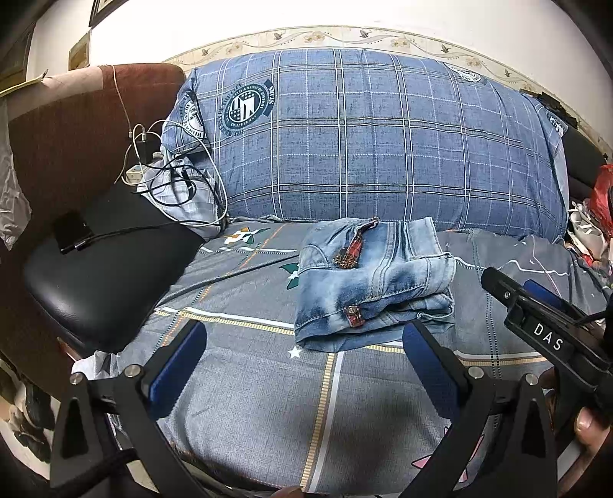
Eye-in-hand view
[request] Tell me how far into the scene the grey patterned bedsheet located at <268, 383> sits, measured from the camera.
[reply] Looks like 23.0 centimeters.
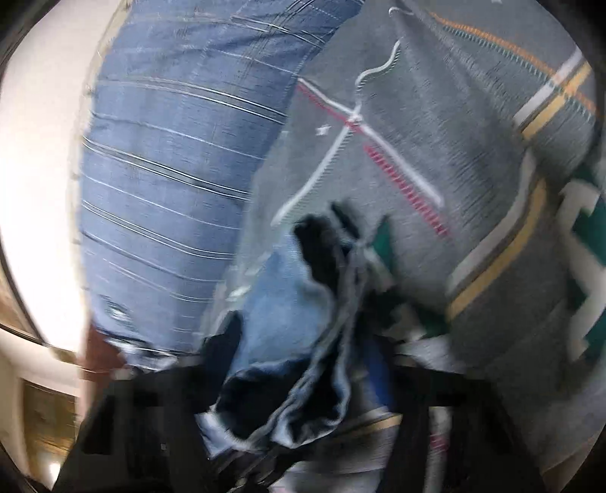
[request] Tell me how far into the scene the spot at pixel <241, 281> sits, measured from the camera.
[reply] Looks like 31.1 centimeters.
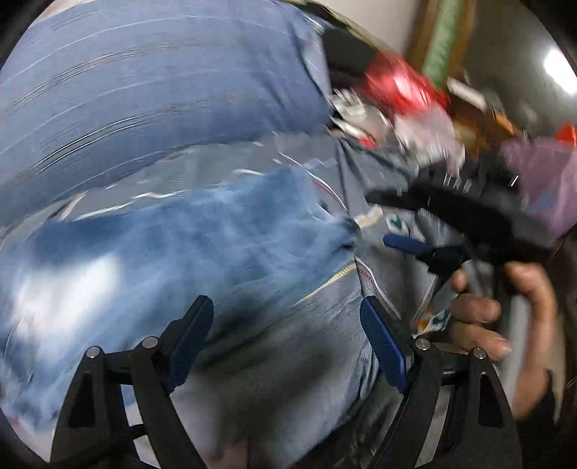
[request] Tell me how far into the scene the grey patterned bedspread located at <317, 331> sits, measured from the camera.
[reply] Looks like 18.9 centimeters.
